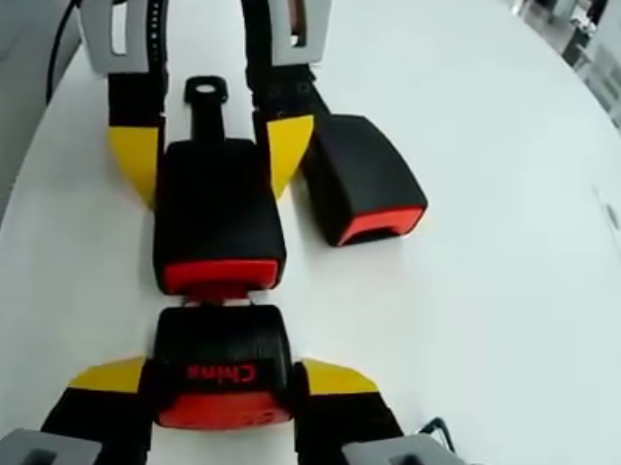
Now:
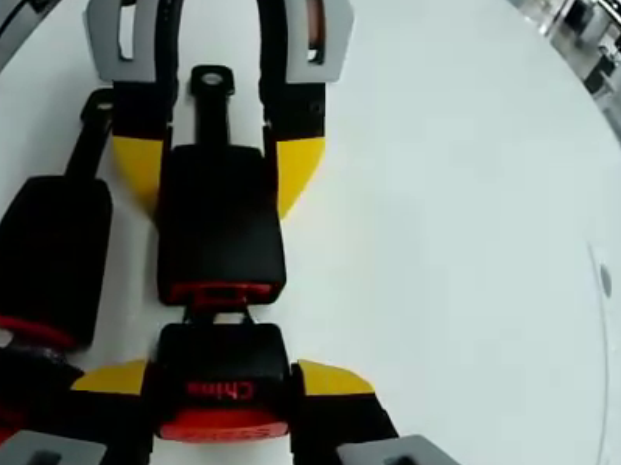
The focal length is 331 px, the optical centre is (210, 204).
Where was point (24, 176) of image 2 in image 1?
hidden
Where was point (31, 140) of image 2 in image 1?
hidden
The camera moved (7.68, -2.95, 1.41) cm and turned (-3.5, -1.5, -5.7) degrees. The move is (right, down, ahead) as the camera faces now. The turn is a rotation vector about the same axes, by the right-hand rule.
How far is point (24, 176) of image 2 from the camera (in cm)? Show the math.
Match in image 1: hidden, so can't triangulate
Estimated depth ≈ 17.5 cm
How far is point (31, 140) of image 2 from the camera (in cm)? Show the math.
Match in image 1: hidden, so can't triangulate
Estimated depth ≈ 18.9 cm
